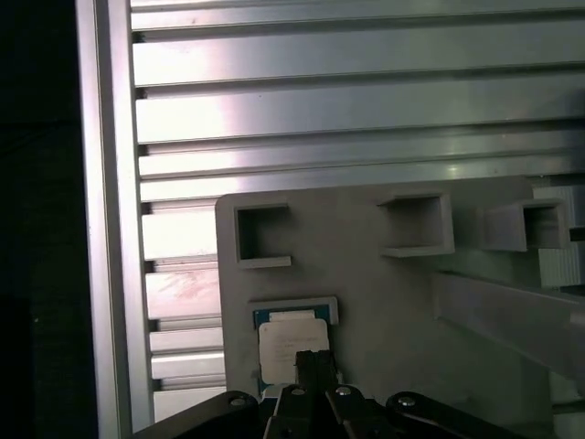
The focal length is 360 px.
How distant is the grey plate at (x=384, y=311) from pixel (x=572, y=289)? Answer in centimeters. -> 13.8
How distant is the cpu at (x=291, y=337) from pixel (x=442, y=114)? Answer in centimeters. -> 18.4
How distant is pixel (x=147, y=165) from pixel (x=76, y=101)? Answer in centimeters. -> 102.1
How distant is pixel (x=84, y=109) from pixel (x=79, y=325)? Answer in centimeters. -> 100.1
